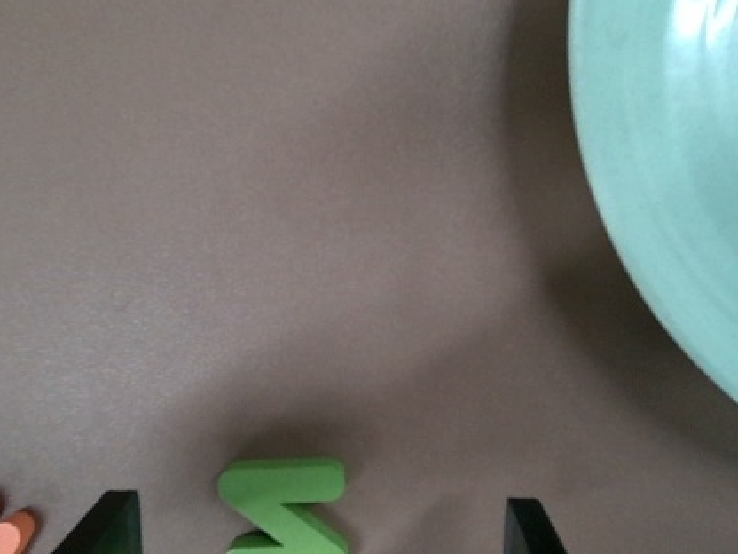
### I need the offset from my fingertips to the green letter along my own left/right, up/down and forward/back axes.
0.8 cm left / 0.8 cm down / 1.0 cm forward

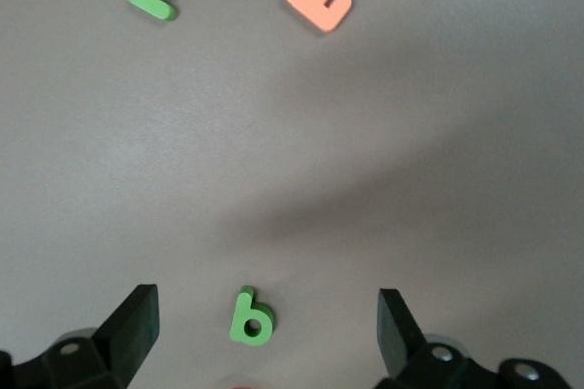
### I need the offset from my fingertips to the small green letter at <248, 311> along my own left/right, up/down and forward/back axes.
1.6 cm left / 3.1 cm down / 5.9 cm forward

